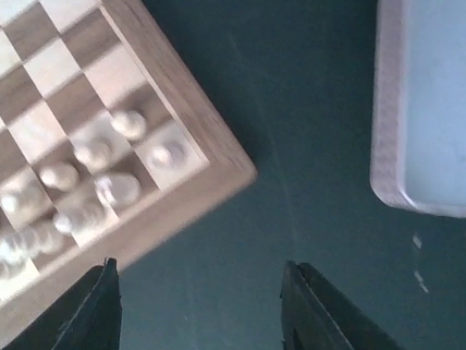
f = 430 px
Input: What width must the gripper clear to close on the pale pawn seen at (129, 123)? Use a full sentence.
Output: The estimated width of the pale pawn seen at (129, 123) is 22 mm.
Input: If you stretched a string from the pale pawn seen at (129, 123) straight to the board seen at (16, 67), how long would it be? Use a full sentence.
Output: Between the pale pawn seen at (129, 123) and the board seen at (16, 67), the distance is 86 mm.
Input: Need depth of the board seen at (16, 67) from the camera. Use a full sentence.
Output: The depth of the board seen at (16, 67) is 275 mm.
